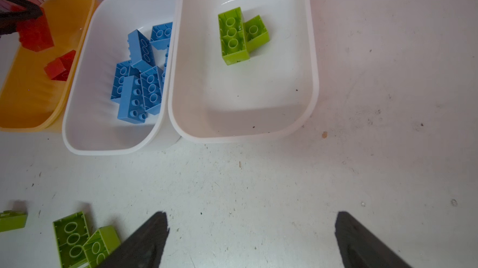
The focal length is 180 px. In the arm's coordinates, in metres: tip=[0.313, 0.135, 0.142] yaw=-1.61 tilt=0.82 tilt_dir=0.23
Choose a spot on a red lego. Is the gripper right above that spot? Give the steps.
Red lego: at (58, 67)
Going straight down, the gripper lands at: (278, 198)
Error right in the image ≈ -0.324 m
Error up in the image ≈ 0.180 m
Image right, in the arm's axes = (cos(yaw), sin(yaw)) = (cos(-1.61), sin(-1.61)) = (-0.039, -0.999)
Image up, in the arm's axes = (-sin(yaw), cos(yaw)) = (0.999, -0.039)
Move = error right × image right + error up × image up = -0.324 × (-0.039, -0.999) + 0.180 × (0.999, -0.039) = (0.192, 0.317) m
Target = tip + move = (0.313, 0.135) + (0.192, 0.317) = (0.505, 0.452) m
Length of the move = √(0.192² + 0.317²) = 0.371 m
Lined up (within 0.02 m)? 0.371 ≥ 0.02, so no
